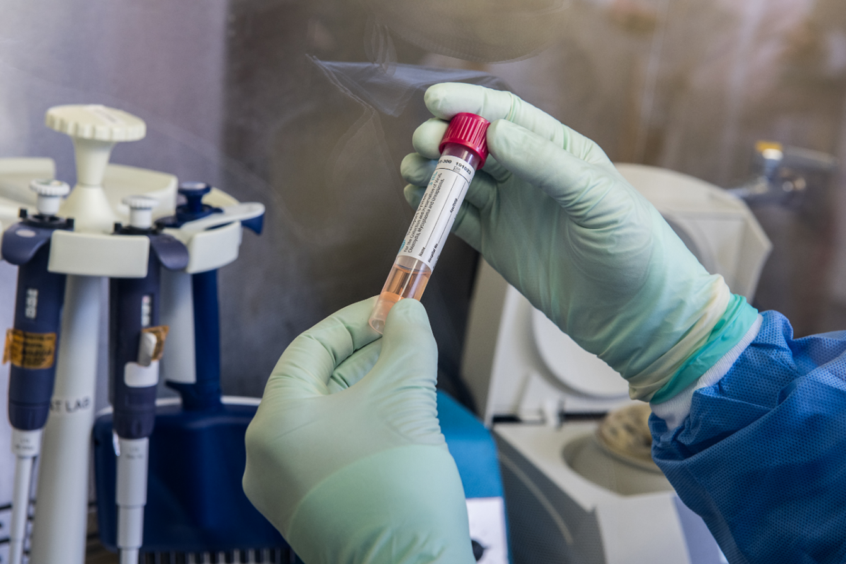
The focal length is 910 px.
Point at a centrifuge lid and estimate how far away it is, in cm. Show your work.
Pixel: (575, 362)
Opposite edges: (531, 322), (623, 397)
Apparent size = sqrt((623 - 531)^2 + (397 - 322)^2) = 119 px
True size ≈ 8.9 cm
Depth = focal length * true size / apparent size = 910 * 8.9 / 119 = 68.1 cm
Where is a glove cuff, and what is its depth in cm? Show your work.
Pixel: (712, 347)
Opposite edges: (660, 402), (750, 305)
Apparent size = sqrt((750 - 660)^2 + (402 - 305)^2) = 132 px
True size ≈ 6.0 cm
Depth = focal length * true size / apparent size = 910 * 6.0 / 132 = 41.4 cm
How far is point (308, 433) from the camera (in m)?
0.336
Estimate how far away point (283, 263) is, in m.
0.518
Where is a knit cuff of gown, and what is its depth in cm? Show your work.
Pixel: (707, 379)
Opposite edges: (663, 419), (763, 319)
Apparent size = sqrt((763 - 663)^2 + (419 - 319)^2) = 141 px
True size ≈ 6.5 cm
Depth = focal length * true size / apparent size = 910 * 6.5 / 141 = 42.0 cm
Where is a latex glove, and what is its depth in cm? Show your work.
Pixel: (582, 244)
Opposite edges: (427, 94), (709, 366)
Apparent size = sqrt((709 - 427)^2 + (366 - 94)^2) = 392 px
True size ≈ 17.8 cm
Depth = focal length * true size / apparent size = 910 * 17.8 / 392 = 41.3 cm
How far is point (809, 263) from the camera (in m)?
0.703
